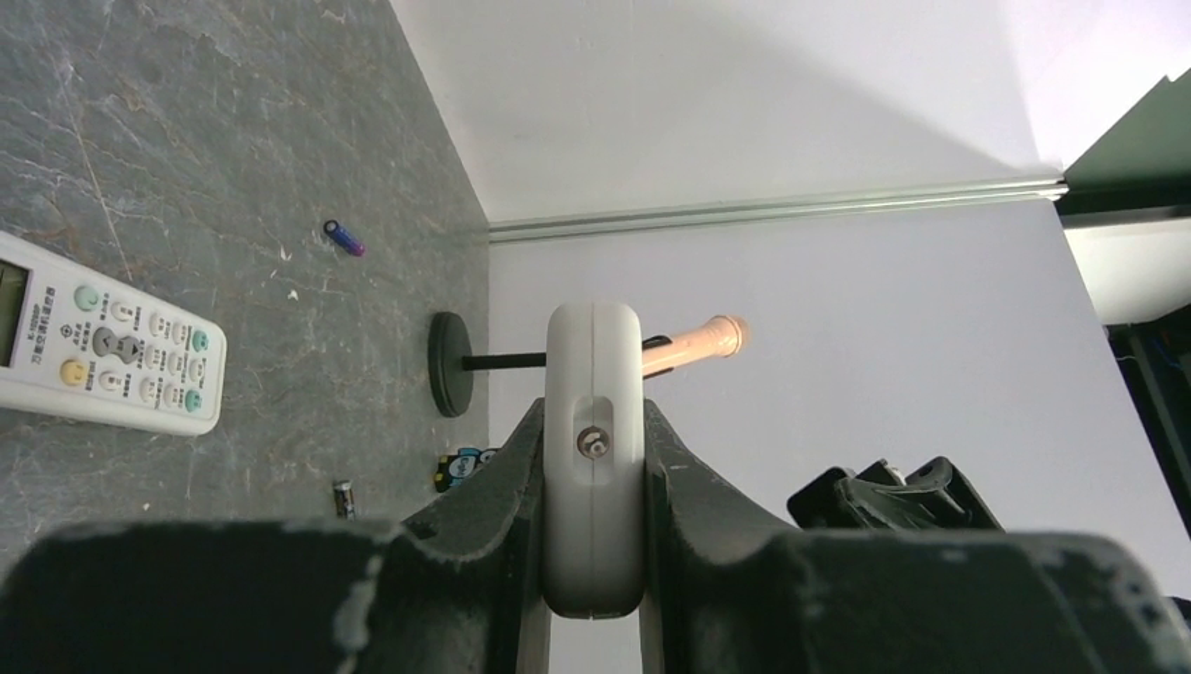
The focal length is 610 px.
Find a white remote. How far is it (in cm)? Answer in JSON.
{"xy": [113, 358], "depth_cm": 20.7}
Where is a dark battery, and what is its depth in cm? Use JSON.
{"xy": [344, 499], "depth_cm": 39.6}
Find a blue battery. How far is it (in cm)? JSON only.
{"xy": [333, 228], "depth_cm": 41.3}
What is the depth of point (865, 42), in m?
0.712
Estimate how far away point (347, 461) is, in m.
0.418
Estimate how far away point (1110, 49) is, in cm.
74.9
